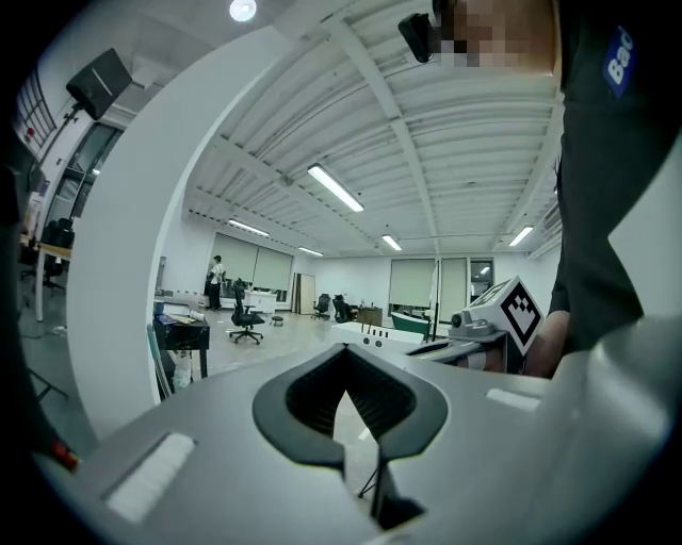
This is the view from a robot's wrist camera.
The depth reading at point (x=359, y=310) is 5.36 m.
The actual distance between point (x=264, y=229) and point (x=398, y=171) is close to 4.15 m.
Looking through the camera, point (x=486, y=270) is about 3.97 m away.
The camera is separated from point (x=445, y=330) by 4.30 m.
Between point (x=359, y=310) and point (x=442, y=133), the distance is 5.06 m.
